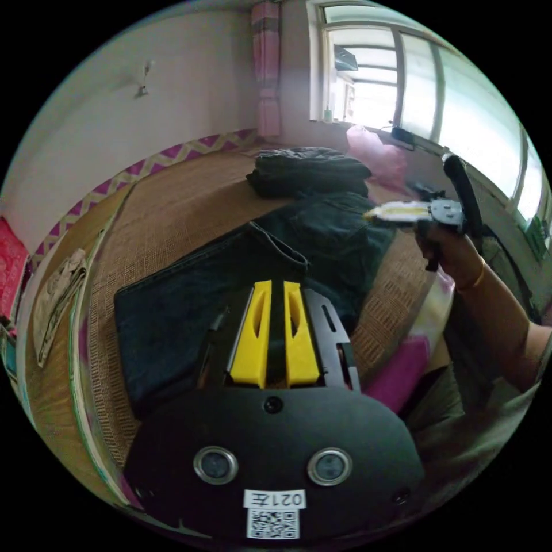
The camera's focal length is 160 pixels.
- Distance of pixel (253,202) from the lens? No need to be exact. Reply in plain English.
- I'd say 0.57 metres.
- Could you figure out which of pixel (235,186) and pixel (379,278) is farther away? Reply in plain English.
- Pixel (235,186) is more distant.
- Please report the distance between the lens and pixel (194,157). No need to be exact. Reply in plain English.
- Depth: 1.46 metres.
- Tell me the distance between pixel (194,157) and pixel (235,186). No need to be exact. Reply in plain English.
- My estimate is 1.51 metres.
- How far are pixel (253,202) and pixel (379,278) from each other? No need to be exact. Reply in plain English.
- approx 0.50 metres
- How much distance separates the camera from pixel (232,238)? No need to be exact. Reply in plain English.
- That's 0.37 metres.
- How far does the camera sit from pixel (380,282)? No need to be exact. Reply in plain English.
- Approximately 0.34 metres.
